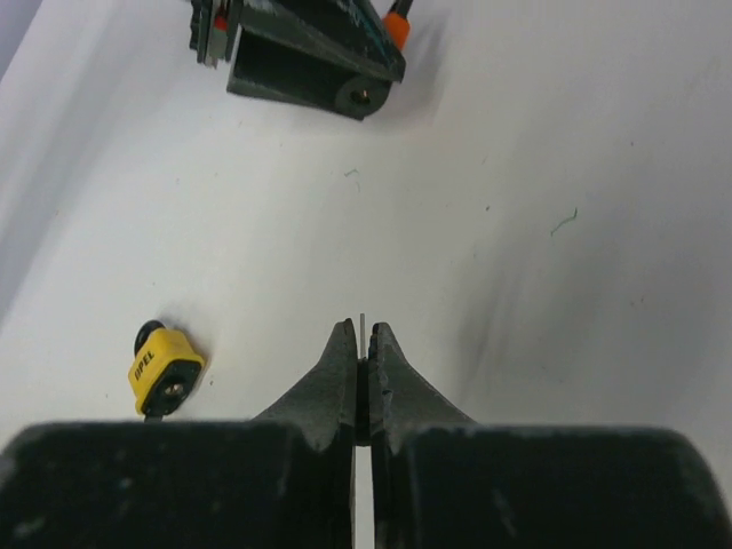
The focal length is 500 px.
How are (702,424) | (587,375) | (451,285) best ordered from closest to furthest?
1. (702,424)
2. (587,375)
3. (451,285)

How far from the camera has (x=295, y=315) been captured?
30.5 cm

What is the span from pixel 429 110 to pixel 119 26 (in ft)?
1.36

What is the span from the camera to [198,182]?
388 mm

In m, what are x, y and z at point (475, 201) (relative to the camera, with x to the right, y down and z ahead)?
(0.060, -0.040, 0.269)

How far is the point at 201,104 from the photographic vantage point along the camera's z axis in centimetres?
41.6

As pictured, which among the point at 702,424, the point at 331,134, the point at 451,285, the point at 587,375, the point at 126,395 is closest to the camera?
the point at 702,424

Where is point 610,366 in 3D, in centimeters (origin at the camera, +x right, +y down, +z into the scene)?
(10.7, 4.0, 21.4)

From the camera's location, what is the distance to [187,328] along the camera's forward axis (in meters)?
0.35

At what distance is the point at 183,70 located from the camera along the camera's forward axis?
1.460 ft

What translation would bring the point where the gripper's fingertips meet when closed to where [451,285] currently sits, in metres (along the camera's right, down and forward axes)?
(0.045, -0.012, 0.111)

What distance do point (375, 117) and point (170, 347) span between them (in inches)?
7.74

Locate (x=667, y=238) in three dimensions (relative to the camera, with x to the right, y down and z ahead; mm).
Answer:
(135, -16, 218)

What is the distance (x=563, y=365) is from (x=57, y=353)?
39.6 centimetres

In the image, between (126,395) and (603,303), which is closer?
(603,303)

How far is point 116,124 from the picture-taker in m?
0.47

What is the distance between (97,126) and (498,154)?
0.41 meters

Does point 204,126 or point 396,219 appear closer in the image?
point 396,219

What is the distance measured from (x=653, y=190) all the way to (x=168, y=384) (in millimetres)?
290

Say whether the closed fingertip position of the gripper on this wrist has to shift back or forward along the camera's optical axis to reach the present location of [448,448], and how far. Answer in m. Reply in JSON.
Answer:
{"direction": "back", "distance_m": 0.116}

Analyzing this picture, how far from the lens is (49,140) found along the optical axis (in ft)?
1.74

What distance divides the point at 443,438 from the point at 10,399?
0.51 m

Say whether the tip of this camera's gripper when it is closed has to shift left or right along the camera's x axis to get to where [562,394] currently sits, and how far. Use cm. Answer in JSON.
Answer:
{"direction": "right", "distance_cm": 8.9}

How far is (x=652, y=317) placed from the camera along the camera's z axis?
0.695 feet

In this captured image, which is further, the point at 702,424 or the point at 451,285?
the point at 451,285

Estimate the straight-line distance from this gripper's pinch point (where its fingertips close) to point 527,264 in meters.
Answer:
0.13

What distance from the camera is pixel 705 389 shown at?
0.642ft
